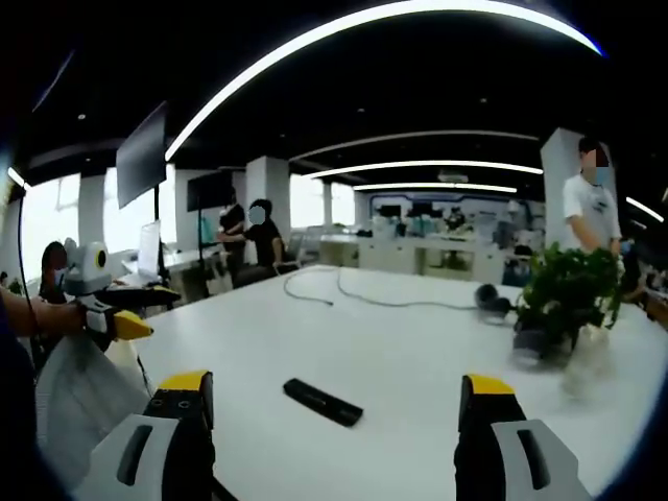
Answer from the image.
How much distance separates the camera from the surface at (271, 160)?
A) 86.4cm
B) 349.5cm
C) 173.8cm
B
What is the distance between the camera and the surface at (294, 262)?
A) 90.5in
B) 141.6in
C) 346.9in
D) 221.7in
A
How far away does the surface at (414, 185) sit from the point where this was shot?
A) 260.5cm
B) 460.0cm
B
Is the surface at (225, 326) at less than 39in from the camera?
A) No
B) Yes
B
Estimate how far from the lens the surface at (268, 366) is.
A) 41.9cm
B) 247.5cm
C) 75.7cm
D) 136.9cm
A
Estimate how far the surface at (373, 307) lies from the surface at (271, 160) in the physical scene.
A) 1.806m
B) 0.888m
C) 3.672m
C
